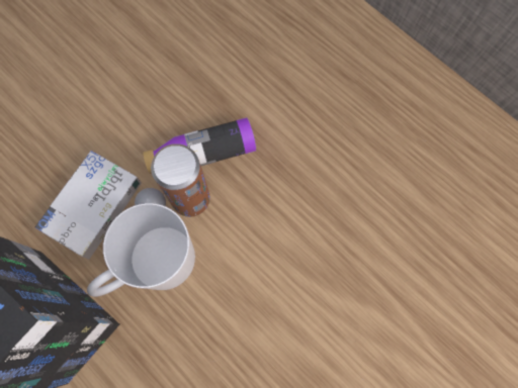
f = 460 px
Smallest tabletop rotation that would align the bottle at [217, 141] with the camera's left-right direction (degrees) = 17
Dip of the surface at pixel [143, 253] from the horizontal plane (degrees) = 0
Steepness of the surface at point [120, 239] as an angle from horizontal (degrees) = 87
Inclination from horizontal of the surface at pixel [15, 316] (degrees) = 0
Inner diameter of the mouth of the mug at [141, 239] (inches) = 4
